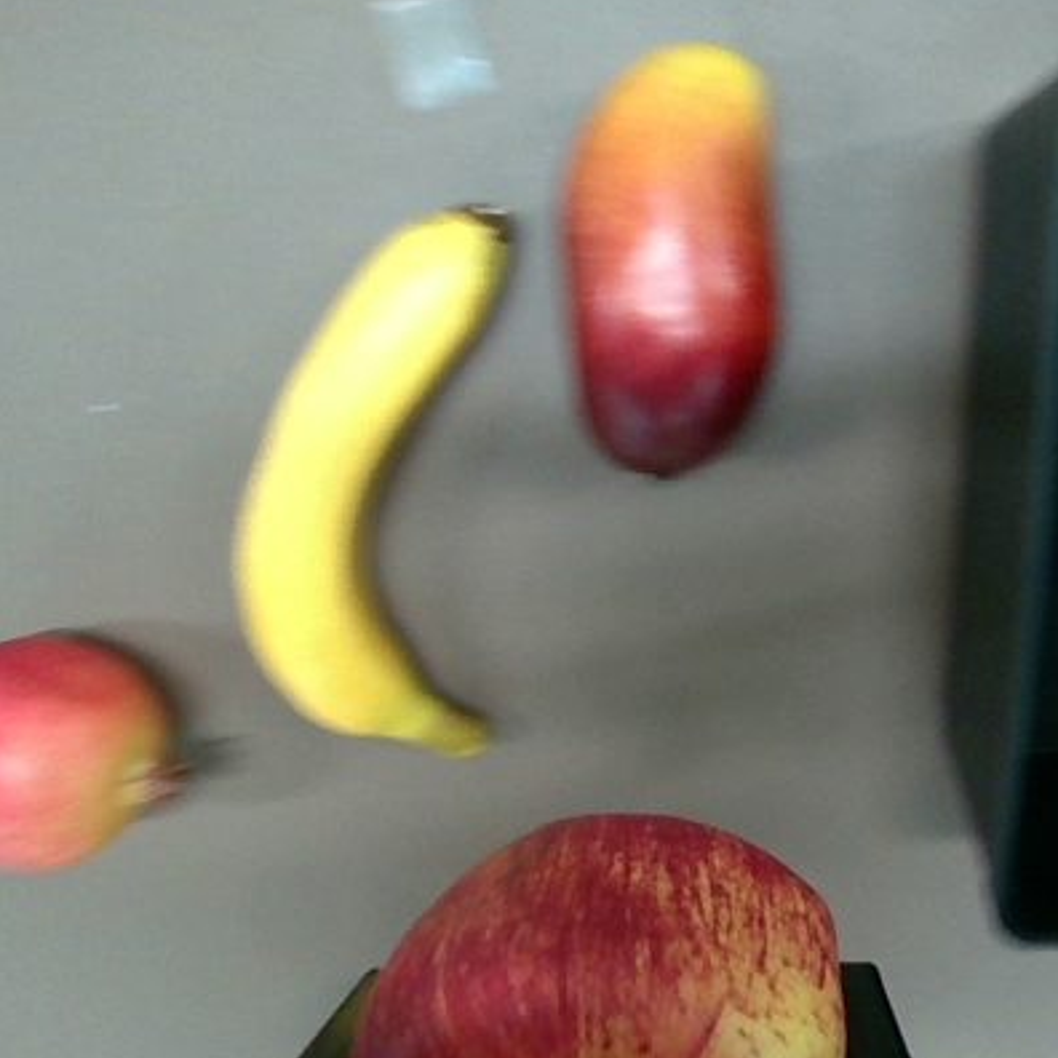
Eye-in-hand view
What width must the gripper clear to close on the oval fruit near (671, 252)?
A) 39 mm B) 16 mm C) 25 mm D) 59 mm
D) 59 mm
What's the depth of the banana in this frame?
A) 635 mm B) 325 mm
B) 325 mm
Where along the depth axis is the oval fruit near (671, 252), counting from the camera?
A) 187 mm B) 277 mm
B) 277 mm
Give the 3D distance separating the oval fruit near (671, 252) and the apple near (599, 1037).
A) 217 mm B) 365 mm
A) 217 mm
